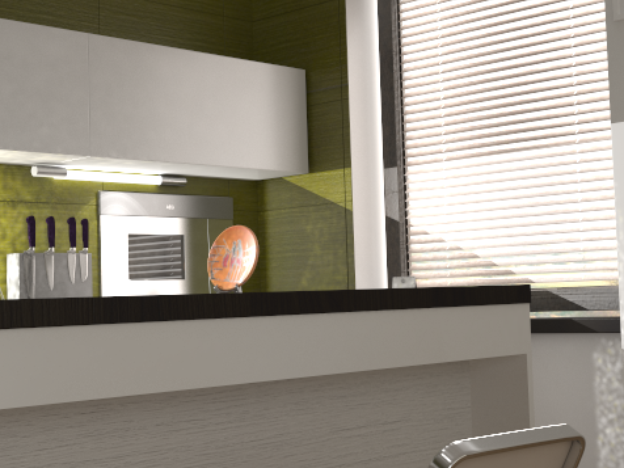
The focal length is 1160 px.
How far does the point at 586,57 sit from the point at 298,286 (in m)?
9.38

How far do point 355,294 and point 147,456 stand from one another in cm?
61

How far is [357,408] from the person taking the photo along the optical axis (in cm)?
306

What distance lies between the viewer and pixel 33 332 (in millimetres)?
2163

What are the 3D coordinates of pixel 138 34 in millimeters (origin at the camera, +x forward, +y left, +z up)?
(4641, 686, 790)

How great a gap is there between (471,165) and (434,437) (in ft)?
4.84

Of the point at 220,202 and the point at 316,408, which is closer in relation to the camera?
the point at 316,408

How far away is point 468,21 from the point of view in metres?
4.48

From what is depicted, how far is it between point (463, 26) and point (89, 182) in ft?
30.9

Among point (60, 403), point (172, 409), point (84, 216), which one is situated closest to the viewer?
point (60, 403)

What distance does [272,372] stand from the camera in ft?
8.44

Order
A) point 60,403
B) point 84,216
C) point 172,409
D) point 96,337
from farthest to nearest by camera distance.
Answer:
1. point 84,216
2. point 172,409
3. point 60,403
4. point 96,337

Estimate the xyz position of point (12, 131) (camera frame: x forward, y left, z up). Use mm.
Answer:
(3842, 974, 334)

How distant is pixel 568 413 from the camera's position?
392 centimetres

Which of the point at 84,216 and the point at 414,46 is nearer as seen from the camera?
the point at 84,216

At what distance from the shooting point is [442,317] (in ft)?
9.86

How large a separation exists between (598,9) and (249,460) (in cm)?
219

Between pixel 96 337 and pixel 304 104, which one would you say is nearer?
pixel 96 337

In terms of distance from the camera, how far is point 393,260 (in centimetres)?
469

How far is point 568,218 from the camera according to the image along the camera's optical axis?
416 centimetres

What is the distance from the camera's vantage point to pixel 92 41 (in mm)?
4083

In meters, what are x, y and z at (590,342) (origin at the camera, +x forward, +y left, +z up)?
(3.86, -0.93, -0.36)

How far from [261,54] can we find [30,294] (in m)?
1.57
